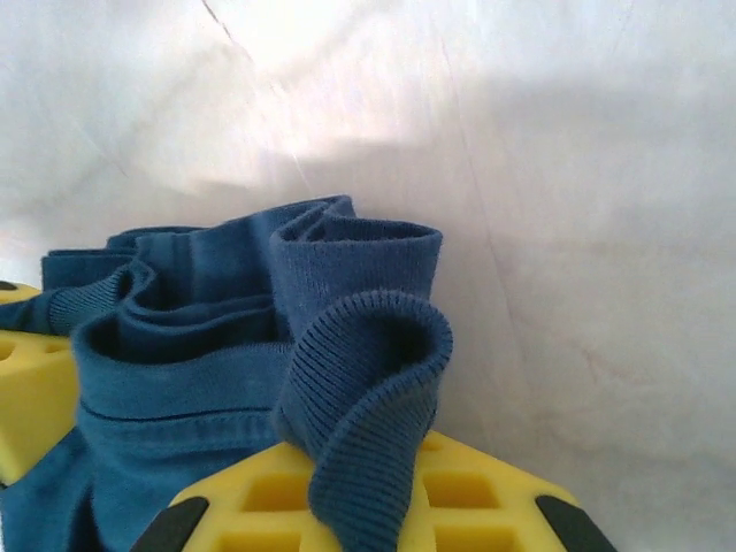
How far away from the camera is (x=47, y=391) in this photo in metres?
0.120

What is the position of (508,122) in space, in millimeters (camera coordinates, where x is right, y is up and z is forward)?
(32, 34, 97)

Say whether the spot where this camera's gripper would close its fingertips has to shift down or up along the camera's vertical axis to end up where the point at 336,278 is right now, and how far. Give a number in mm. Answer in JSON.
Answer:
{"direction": "up", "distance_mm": 35}

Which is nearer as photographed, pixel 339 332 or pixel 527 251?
pixel 339 332

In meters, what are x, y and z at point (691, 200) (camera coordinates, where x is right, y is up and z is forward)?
(0.060, 0.014, 0.081)

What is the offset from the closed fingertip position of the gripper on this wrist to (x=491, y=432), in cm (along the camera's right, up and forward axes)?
(2.8, 0.0, 0.9)

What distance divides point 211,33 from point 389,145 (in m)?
0.078

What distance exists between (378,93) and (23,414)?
0.404 feet

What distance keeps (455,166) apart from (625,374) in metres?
0.056

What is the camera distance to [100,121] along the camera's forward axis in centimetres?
17.9

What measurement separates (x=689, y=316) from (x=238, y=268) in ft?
0.330

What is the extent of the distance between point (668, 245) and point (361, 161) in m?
0.070

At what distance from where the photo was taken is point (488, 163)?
0.100 metres

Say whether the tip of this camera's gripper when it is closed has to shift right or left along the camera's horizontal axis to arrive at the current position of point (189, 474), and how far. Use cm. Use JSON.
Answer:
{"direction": "left", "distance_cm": 4.1}

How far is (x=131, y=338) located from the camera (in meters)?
0.104

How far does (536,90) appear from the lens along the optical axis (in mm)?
94

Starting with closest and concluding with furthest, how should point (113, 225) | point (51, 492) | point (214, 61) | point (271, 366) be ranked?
point (271, 366) < point (51, 492) < point (214, 61) < point (113, 225)

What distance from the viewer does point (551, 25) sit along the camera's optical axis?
92mm

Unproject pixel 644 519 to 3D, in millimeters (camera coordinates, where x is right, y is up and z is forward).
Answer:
(55, -47, 87)

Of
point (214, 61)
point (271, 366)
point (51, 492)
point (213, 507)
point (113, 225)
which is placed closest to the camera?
point (213, 507)

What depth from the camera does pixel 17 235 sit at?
0.220m

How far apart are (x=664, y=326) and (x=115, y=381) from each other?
0.111m

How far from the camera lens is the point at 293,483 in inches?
2.77

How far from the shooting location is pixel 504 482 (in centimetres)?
6.6

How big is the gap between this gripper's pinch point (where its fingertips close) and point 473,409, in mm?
27

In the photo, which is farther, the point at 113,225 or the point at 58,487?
the point at 113,225
